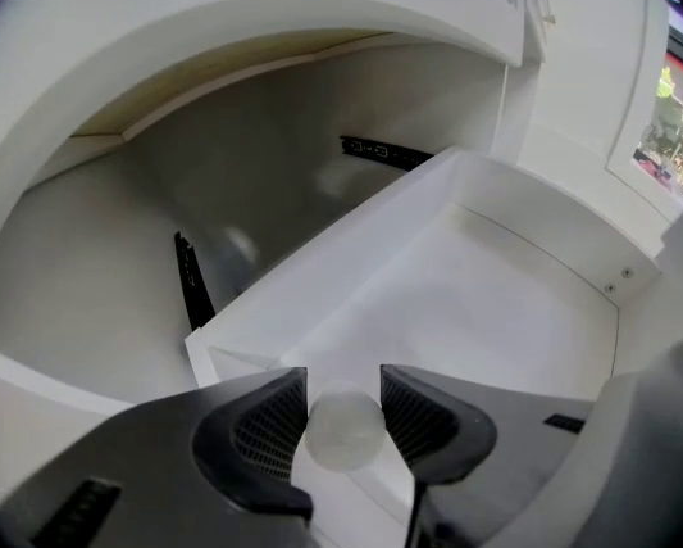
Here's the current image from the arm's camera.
The open drawer at <315, 261> lies at roughly 11.3 cm from the camera.
The distance from the camera to the surface at <373, 227> is 13.0 cm.
In this image, the depth of the surface at <441, 244> is roughly 17.1 cm.
Between the surface at <459, 406> and the small pale ball at <345, 434>, the one lying at greater depth is the small pale ball at <345, 434>.
The surface at <433, 108> has a depth from the camera of 16.7 cm.
